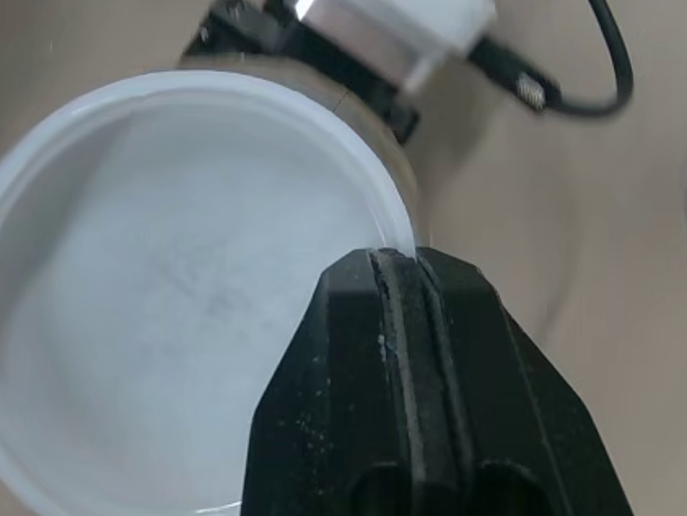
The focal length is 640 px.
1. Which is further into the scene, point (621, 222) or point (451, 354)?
Point (621, 222).
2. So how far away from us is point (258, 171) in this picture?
0.106 m.
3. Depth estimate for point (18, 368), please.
0.100 m.
